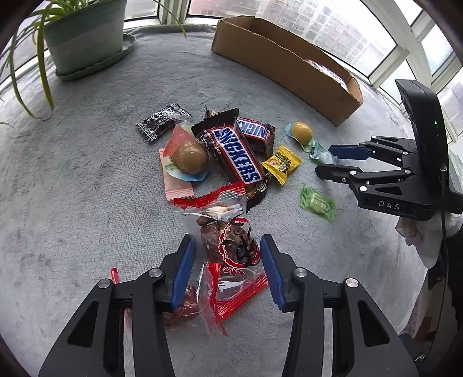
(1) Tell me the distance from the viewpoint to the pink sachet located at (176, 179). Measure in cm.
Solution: Approximately 13.6 centimetres.
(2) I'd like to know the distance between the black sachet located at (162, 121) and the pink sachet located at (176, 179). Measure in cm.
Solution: Approximately 5.9 centimetres.
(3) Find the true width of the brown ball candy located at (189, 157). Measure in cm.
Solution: Approximately 2.9 centimetres.
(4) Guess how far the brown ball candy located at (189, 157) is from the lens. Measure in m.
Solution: Approximately 0.129 metres.
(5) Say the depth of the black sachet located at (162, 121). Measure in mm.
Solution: Approximately 145 millimetres.
